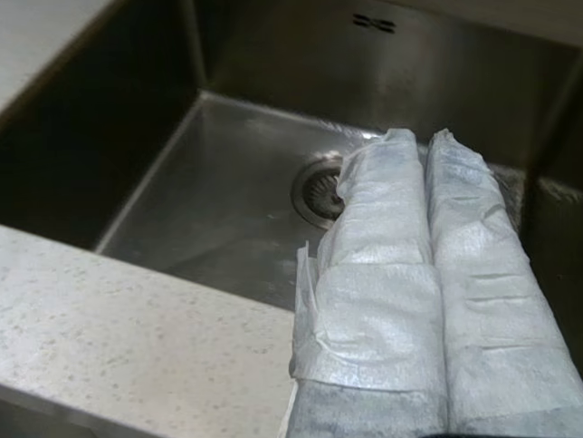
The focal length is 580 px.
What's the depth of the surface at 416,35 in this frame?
The distance between the lens and the surface at 416,35 is 651 millimetres.

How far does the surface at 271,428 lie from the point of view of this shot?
The estimated depth of the surface at 271,428 from the camera is 353 millimetres.

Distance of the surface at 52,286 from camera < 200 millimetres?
Nope

